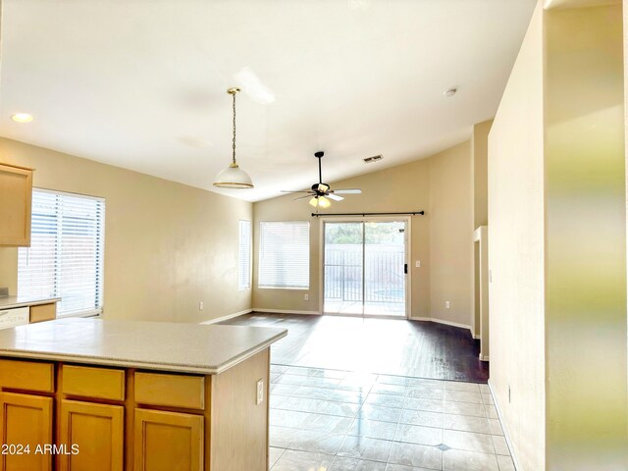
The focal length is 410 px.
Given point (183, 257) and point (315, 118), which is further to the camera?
point (183, 257)

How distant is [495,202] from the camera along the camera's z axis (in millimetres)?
3549

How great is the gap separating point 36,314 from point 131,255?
1890mm

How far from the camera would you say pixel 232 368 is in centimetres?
189

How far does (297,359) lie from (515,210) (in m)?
3.42

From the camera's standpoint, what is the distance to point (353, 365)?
15.9ft

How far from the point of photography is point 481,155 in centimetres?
616

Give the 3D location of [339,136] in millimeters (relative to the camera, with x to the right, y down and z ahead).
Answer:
(335, -1322, 5438)

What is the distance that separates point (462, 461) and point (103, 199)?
459 cm

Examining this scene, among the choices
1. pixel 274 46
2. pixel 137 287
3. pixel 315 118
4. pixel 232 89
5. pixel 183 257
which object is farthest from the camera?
pixel 183 257

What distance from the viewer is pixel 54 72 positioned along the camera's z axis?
284 centimetres

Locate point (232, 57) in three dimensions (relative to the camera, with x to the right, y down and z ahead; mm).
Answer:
(-603, -1311, 2986)

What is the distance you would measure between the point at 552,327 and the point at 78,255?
15.3ft

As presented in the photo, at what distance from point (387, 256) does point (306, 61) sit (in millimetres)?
5686

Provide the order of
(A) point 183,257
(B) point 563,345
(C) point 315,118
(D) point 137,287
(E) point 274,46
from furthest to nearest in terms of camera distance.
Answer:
(A) point 183,257 > (D) point 137,287 > (C) point 315,118 > (E) point 274,46 > (B) point 563,345

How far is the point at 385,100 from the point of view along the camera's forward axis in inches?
173

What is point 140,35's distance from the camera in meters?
2.58

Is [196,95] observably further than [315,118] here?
No

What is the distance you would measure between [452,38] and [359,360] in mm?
3663

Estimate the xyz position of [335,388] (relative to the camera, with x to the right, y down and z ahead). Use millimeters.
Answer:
(210, 1519, 4039)

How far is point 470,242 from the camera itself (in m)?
7.16

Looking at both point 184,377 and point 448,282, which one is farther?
point 448,282

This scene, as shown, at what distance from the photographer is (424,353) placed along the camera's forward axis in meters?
5.41
